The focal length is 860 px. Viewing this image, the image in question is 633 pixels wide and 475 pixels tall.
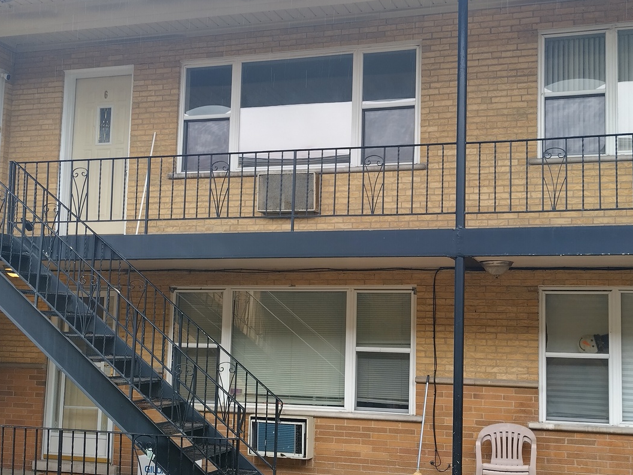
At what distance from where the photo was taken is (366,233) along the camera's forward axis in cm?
819

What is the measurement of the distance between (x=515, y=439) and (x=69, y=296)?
15.2ft

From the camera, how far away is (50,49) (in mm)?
11148

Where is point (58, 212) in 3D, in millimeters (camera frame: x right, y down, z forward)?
(-2876, -273, 9638)

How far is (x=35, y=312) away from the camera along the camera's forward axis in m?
7.91

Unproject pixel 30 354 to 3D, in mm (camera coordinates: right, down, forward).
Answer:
(-3540, 1454, 10655)

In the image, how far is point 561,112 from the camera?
9092 mm

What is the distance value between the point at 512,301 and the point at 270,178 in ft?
9.76

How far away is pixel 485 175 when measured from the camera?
914 centimetres

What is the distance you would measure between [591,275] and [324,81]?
377cm

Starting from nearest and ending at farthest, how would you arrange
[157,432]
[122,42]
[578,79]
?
[157,432] → [578,79] → [122,42]

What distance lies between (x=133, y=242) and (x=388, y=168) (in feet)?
9.32

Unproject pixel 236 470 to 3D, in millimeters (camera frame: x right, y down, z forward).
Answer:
(-693, 2018, 7399)

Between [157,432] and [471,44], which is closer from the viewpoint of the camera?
[157,432]

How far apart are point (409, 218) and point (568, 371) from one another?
2.30 metres

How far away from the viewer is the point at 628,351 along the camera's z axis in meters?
8.60

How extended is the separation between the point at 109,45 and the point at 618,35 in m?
6.10

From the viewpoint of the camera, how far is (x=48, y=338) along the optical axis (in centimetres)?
784

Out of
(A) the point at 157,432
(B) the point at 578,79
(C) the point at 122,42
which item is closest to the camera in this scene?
(A) the point at 157,432

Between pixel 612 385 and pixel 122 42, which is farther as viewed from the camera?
pixel 122 42

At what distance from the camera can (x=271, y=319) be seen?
992 centimetres

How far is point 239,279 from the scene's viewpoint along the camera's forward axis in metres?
9.96

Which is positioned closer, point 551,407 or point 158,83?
point 551,407
